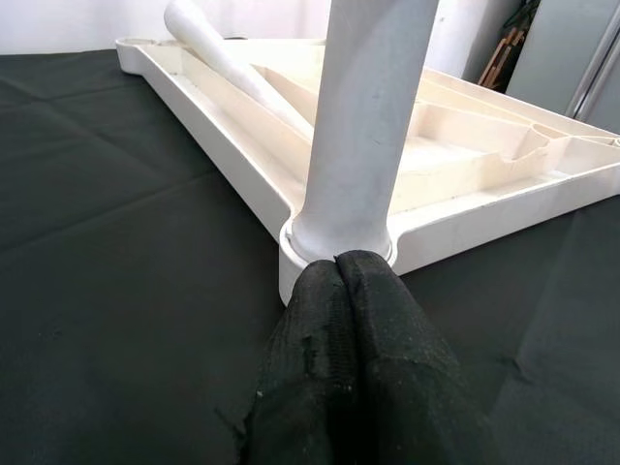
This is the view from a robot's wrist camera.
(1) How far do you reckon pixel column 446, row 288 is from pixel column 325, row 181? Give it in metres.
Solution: ~0.10m
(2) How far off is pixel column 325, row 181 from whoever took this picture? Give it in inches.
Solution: ~5in
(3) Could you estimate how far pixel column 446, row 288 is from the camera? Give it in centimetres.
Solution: ~20cm
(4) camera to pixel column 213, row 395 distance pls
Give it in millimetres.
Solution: ~136mm
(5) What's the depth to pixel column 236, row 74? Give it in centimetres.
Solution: ~33cm
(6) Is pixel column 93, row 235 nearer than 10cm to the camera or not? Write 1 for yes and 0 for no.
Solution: 0
